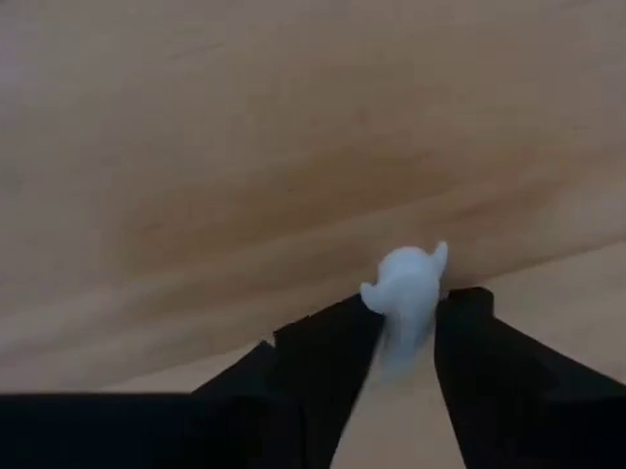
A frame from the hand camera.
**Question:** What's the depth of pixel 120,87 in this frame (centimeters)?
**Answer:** Roughly 9.1 centimeters from the viewpoint.

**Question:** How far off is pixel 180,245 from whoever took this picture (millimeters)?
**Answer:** The depth is 100 millimeters.

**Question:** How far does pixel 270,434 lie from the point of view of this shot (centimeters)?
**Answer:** 4.6 centimeters or so.

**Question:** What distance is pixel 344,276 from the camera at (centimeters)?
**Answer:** Depth: 10.3 centimeters.

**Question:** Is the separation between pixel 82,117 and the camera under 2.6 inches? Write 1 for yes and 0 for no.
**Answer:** 0

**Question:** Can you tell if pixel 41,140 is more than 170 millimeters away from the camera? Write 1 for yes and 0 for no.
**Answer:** 0

